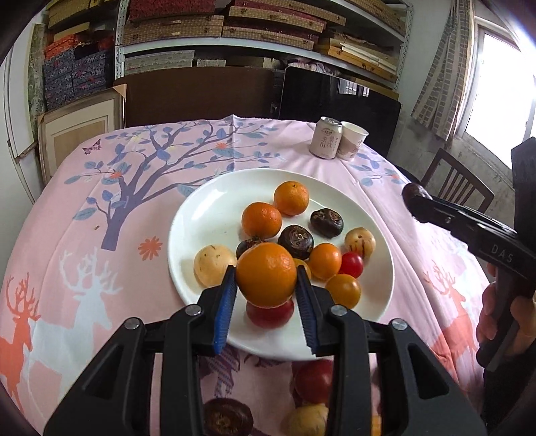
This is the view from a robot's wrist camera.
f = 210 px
> In a NumPy image array indexed as img[row, col] with row 0 at the top, is the row index of the red tomato located at column 276, row 317 smaller than that of the dark brown fruit located at column 326, row 221?
No.
> Would the red tomato located at column 276, row 317 need a longer hook than the round orange located at column 265, row 268 to pull it in to the camera?
Yes.
> If a background remover erased everything farther away than the nearer of the dark brown fruit located at column 326, row 221 and the round orange located at column 265, row 268, would the dark brown fruit located at column 326, row 221 survive?
No.
